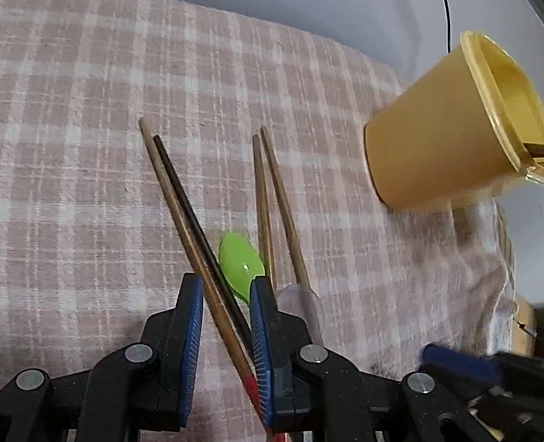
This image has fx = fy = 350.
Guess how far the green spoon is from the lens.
21.5 centimeters
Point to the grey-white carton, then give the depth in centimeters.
no grey-white carton in this image
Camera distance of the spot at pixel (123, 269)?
18.2 centimeters
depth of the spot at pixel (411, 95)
25.6 centimeters
